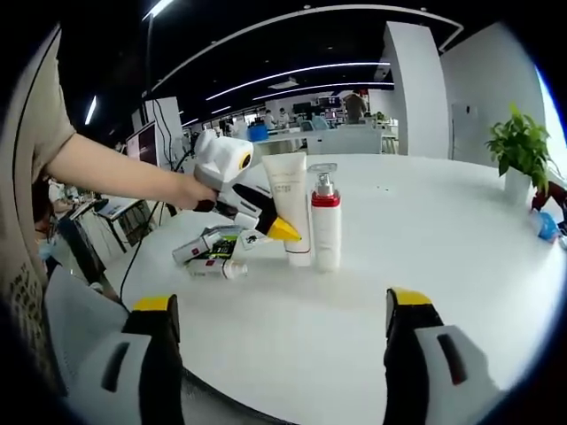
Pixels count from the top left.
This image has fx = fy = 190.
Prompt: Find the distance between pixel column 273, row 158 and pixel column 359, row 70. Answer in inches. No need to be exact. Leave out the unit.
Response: 220

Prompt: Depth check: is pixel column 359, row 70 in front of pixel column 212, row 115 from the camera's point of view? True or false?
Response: true

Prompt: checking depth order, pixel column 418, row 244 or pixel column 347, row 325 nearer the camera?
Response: pixel column 347, row 325

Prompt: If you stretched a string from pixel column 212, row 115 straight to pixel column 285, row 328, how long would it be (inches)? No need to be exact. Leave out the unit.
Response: 243

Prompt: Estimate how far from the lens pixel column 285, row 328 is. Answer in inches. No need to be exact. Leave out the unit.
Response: 8

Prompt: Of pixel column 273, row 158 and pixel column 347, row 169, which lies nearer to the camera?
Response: pixel column 273, row 158

